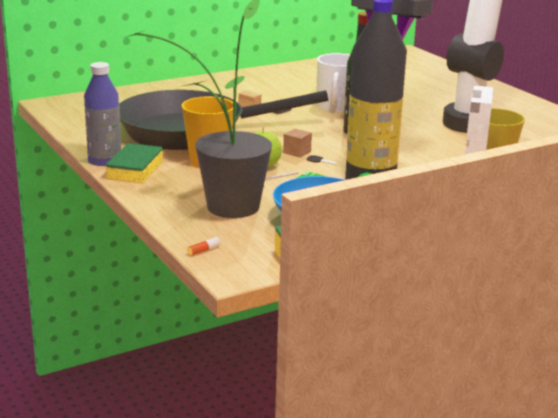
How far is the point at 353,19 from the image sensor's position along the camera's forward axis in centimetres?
235.1

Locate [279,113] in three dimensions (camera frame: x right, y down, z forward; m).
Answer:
(0.001, -0.192, 1.967)

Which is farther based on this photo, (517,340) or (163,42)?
(163,42)

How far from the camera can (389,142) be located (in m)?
1.603

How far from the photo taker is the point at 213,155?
4.835ft

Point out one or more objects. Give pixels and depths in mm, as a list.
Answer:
- pan [171, 117]: 1923 mm
- bottle [101, 117]: 1663 mm

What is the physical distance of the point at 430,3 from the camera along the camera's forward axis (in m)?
1.593

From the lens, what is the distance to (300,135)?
1.758 metres

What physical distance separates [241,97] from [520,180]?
2.868 ft

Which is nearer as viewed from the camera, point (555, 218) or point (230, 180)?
point (555, 218)

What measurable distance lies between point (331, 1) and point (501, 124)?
0.699 m

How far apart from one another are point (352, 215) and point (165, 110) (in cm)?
92.3

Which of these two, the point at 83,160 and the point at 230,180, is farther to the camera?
the point at 83,160

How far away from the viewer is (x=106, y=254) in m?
2.252

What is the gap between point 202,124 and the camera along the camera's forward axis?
165.5cm

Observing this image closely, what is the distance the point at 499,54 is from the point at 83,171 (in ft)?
2.664

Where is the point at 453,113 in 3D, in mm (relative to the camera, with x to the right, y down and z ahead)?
(340, -186, 1897)

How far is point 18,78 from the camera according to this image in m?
1.987
